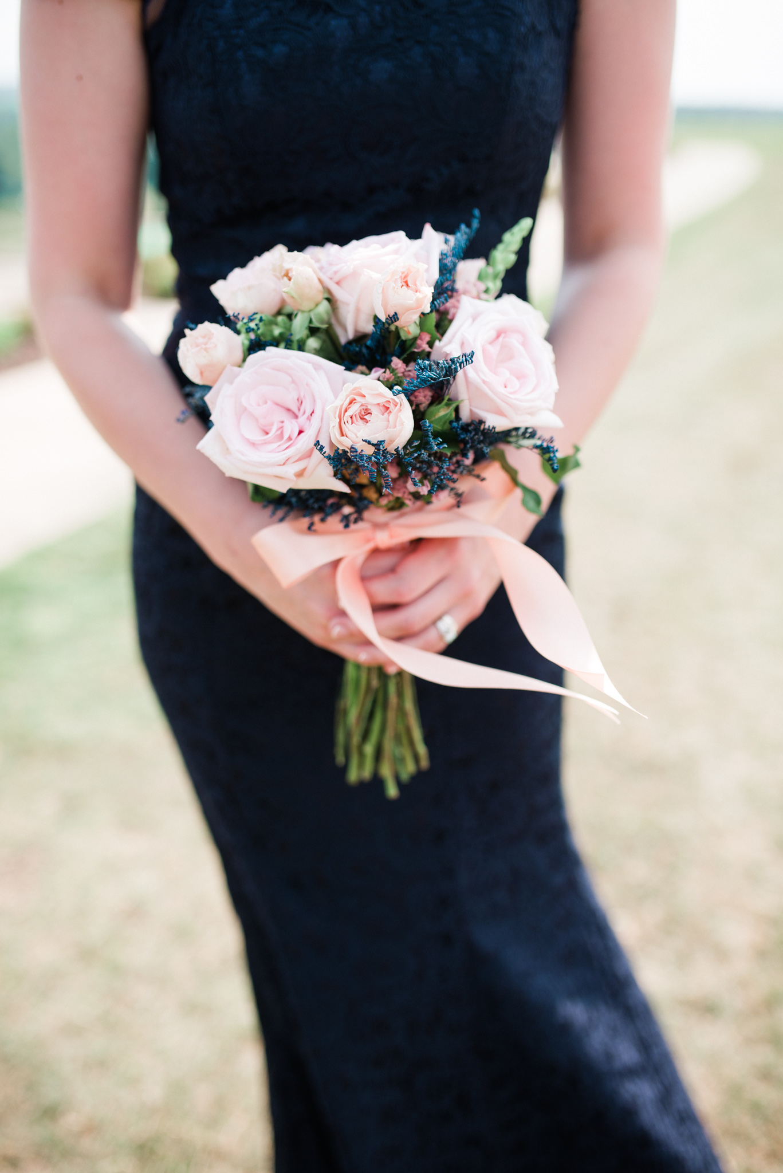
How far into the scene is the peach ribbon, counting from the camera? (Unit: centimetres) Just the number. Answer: 67.0
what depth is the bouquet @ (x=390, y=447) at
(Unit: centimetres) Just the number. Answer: 55.7
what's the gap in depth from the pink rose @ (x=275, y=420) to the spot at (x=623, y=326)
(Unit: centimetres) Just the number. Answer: 20.1
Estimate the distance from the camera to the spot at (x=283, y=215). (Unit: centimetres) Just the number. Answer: 73.4
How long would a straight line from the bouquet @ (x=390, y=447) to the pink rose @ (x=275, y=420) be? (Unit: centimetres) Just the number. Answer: 6.4
